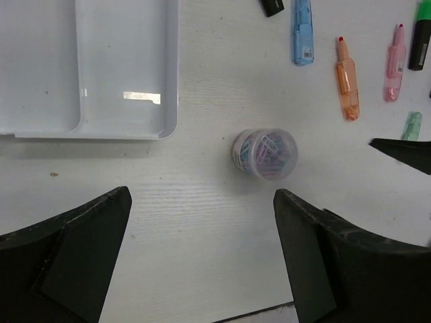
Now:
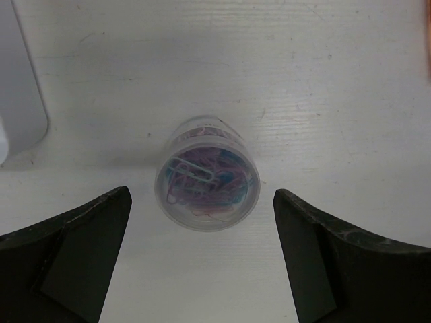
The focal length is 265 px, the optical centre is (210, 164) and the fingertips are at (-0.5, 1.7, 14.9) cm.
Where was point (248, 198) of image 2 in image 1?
[290, 164]
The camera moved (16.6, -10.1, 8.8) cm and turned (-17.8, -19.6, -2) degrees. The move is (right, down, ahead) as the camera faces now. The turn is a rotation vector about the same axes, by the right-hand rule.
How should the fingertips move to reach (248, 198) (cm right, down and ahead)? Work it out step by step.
In image 1: (290, 164)
Lens distortion: small
Corrected for the turn = (290, 164) rotated by (17.8, 19.6, 2) degrees = (416, 75)
Disparity in x = 416 − 248 = 168 px
Pixels from centre = 416 − 210 = 206 px
Depth = (focal length × move right − pixels from centre × move ahead) ÷ disparity = (265 × 16.6 − 206 × 8.8) ÷ 168 = (4399 − 1812.8) ÷ 168 = 2586.2 ÷ 168 = 15.4 cm
Right of the camera = (x − centre x) × depth ÷ focal length = (248 − 210) × 15.4 ÷ 265 = 2.2 cm
Down from the camera = (y − centre y) × depth ÷ focal length = (198 − 164) × 15.4 ÷ 265 = 2.0 cm
Offset = (right, down, depth) − fingertips = (2.2, 2.0, 15.4) − (-0.5, 1.7, 14.9) = (2.7, 0.3, 0.5) cm
Is that point where the fingertips would close? maybe
